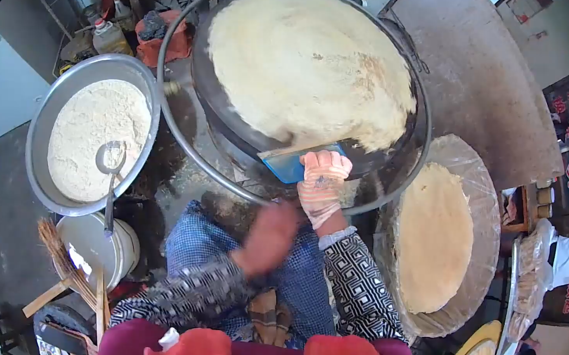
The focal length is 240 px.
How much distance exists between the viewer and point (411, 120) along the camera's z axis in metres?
0.583

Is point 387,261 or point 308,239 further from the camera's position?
point 387,261

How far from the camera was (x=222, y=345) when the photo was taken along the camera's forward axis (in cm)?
19.4

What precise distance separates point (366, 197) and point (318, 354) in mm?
973

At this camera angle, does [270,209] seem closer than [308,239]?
Yes

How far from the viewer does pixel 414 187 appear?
32.02 inches

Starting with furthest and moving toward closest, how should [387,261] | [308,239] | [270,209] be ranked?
[387,261] > [308,239] > [270,209]

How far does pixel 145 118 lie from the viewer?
0.682 metres

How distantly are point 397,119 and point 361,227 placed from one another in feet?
2.121

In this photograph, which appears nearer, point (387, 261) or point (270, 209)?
point (270, 209)

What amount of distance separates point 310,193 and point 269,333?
0.254 m

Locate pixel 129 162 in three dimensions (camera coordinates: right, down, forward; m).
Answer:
(-0.465, -0.049, 0.615)

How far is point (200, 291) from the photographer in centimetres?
33.0

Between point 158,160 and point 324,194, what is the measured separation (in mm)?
806

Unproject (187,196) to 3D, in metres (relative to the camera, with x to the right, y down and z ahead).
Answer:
(-0.393, 0.077, 0.920)

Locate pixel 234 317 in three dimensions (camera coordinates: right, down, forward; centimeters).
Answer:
(-9.7, 28.8, 42.2)

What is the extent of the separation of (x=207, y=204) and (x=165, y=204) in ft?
0.589

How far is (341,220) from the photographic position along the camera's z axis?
0.419 meters

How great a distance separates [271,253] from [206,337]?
232 mm

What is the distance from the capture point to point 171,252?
0.508 m

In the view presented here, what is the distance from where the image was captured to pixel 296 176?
0.417m

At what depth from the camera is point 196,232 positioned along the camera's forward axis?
54.3 centimetres

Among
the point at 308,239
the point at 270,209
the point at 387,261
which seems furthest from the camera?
the point at 387,261
